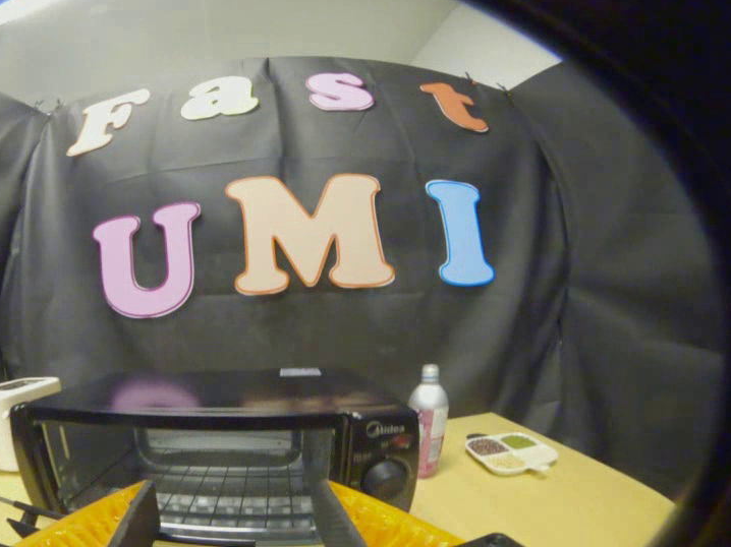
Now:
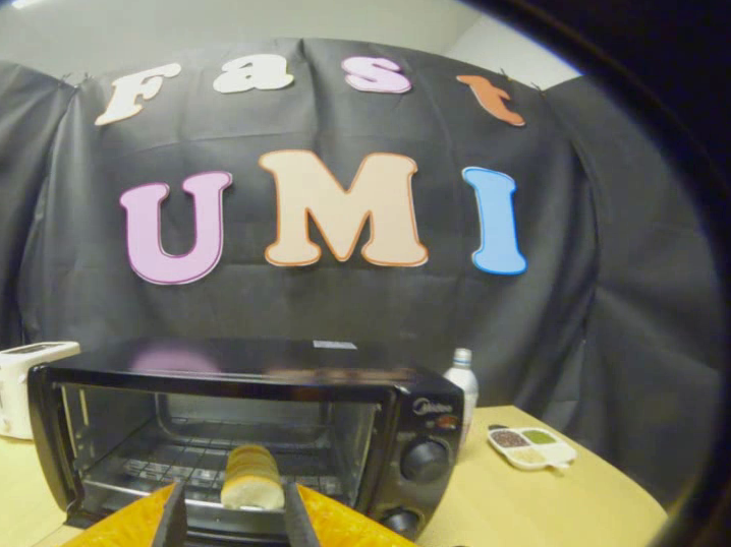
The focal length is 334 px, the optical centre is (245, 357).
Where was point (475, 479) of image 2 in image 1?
[454, 489]
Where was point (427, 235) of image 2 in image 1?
[393, 253]
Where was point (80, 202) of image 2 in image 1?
[55, 236]
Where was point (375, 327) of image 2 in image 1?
[347, 348]
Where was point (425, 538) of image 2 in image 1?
out of view
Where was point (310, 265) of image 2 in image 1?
[279, 293]
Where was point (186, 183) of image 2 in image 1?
[156, 215]
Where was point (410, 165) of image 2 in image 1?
[374, 184]
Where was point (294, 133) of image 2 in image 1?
[259, 159]
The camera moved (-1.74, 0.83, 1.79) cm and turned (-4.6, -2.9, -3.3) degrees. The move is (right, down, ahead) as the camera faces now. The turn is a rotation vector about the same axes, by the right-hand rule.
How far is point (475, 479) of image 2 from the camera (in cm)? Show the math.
Match in image 1: (454, 489)
Lens distortion: too large to triangulate
Depth ~ 36.8 cm
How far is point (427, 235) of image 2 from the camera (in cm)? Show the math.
Match in image 1: (393, 253)
Lens distortion: too large to triangulate
Depth ~ 58.7 cm
